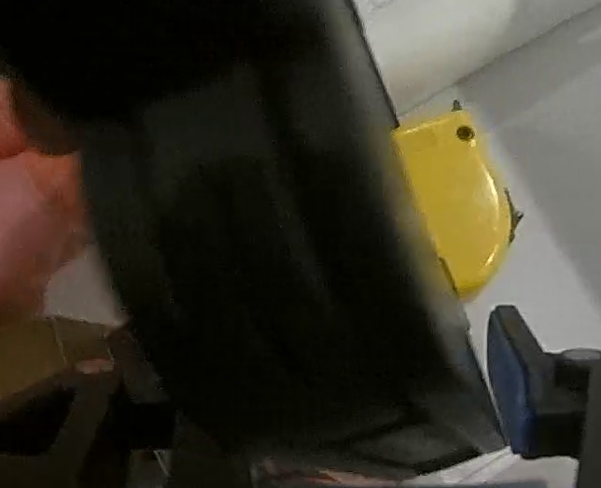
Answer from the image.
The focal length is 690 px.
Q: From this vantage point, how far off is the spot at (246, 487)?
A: 66 mm
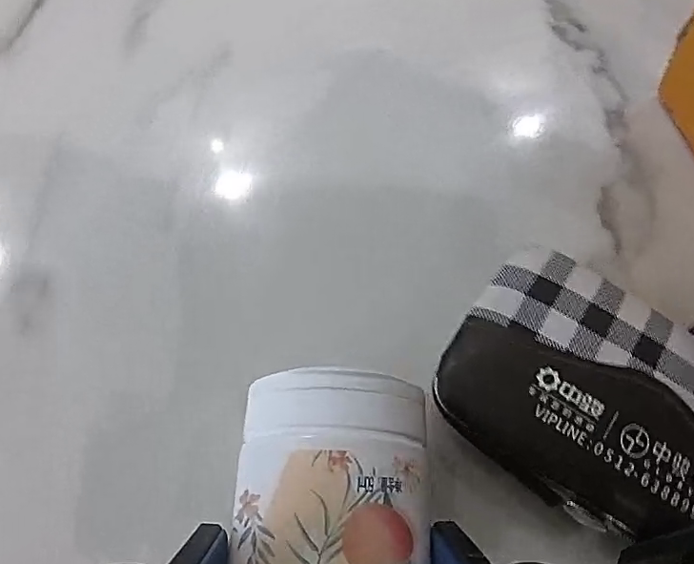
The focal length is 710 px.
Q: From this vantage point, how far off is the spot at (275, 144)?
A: 227 mm
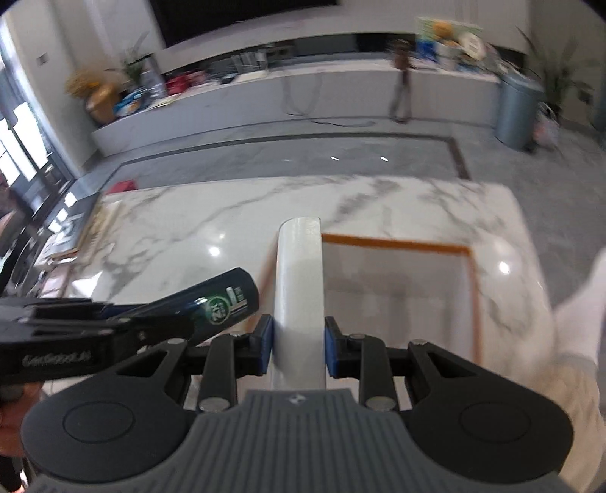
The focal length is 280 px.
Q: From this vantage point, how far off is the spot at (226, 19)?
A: 1240 mm
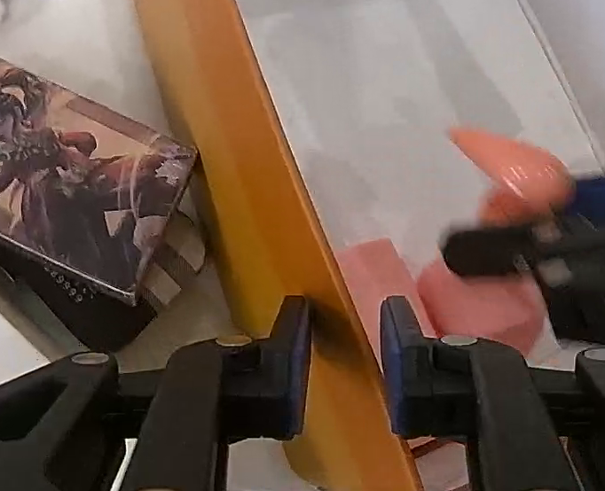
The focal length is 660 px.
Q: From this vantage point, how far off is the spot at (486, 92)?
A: 317 mm
